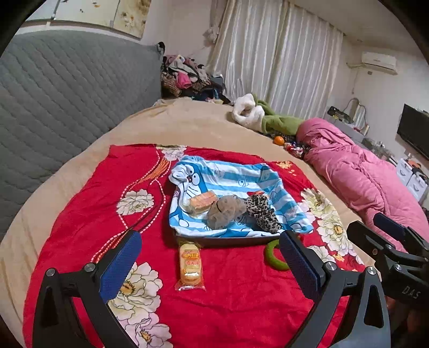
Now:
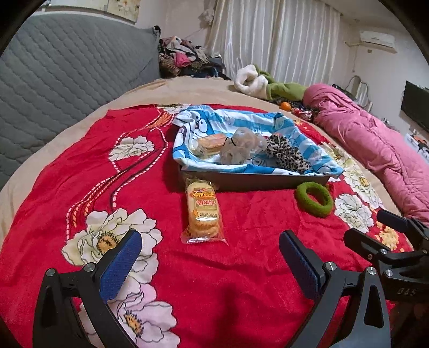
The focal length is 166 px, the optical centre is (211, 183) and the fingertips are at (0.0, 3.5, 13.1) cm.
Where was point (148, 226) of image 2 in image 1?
[152, 276]
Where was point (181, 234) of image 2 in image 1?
[175, 284]
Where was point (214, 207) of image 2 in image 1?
[198, 267]
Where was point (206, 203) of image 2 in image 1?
[192, 263]
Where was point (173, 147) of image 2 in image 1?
[170, 212]
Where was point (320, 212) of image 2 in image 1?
[281, 267]
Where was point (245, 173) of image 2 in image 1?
[224, 237]
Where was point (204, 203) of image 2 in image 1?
[191, 263]
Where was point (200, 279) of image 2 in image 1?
[186, 312]
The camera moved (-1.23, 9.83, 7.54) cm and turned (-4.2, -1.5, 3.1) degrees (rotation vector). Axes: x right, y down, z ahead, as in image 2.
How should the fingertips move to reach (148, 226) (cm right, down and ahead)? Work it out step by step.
Match in image 1: (152, 276)
Lens distortion: too large to triangulate
Depth ≈ 18.2 cm
Right of the camera ≈ -7.6 cm
Down from the camera ≈ 5.1 cm
From the fingertips = (right, down, depth) - fingertips = (-7.6, 5.1, 18.2) - (0.0, 3.5, 13.1) = (-7.6, 1.6, 5.1) cm
Would closing now pinch that exact spot? no
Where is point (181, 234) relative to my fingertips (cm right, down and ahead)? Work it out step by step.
Match in image 1: (175, 284)
Lens distortion: too large to triangulate
Depth ≈ 17.6 cm
Right of the camera ≈ -3.4 cm
Down from the camera ≈ 5.7 cm
From the fingertips = (right, down, depth) - fingertips = (-3.4, 5.7, 17.6) - (0.0, 3.5, 13.1) = (-3.4, 2.2, 4.5) cm
Would closing now pinch that exact spot? no
